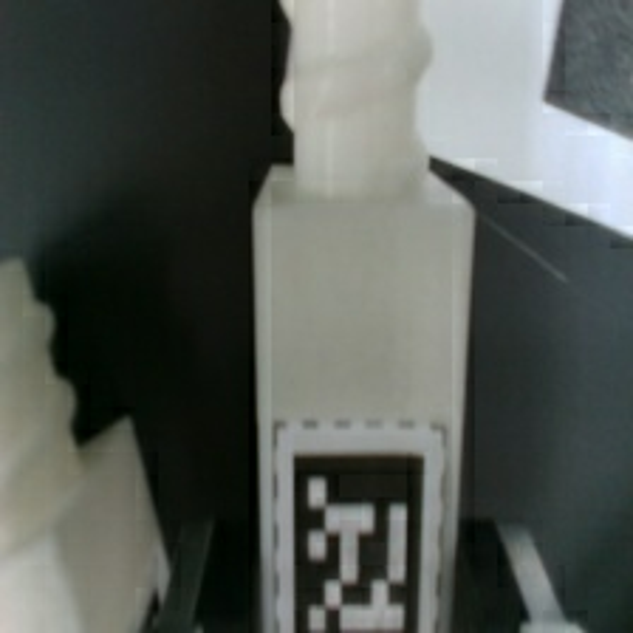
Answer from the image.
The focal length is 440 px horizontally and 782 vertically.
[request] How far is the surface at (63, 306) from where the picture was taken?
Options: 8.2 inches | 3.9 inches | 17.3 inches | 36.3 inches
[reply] 3.9 inches
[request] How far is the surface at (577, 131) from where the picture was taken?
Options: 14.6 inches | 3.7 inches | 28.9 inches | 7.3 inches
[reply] 3.7 inches
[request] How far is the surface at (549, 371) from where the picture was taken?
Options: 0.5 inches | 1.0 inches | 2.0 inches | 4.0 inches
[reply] 4.0 inches
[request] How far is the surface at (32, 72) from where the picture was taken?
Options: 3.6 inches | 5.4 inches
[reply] 3.6 inches
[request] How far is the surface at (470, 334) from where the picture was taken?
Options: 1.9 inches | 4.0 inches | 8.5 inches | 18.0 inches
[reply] 4.0 inches
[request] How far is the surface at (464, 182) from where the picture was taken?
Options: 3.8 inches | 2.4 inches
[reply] 3.8 inches
